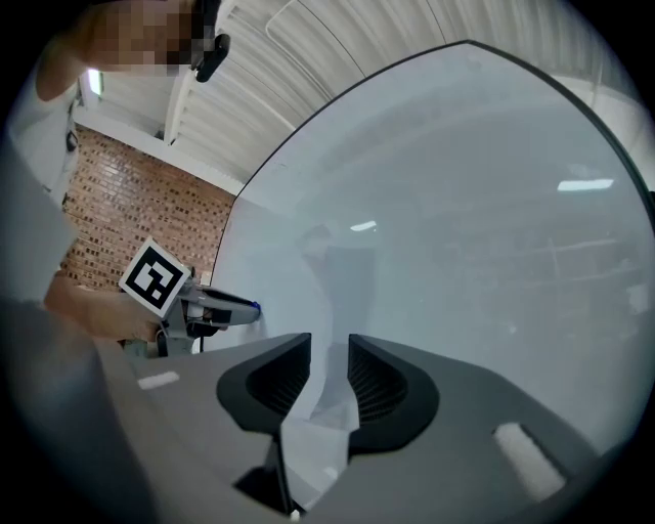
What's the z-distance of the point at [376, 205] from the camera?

13.8 cm

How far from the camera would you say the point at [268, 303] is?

22.9 cm

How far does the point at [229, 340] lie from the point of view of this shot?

32.5 cm

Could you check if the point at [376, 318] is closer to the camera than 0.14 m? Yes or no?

Yes

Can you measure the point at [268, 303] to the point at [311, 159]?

27.0 cm

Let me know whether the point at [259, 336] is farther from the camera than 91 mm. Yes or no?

Yes

